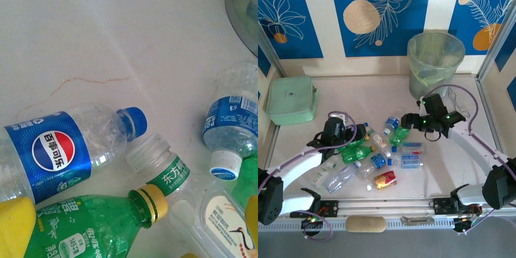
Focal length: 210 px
required lateral move for the yellow cap at x=157, y=201: right
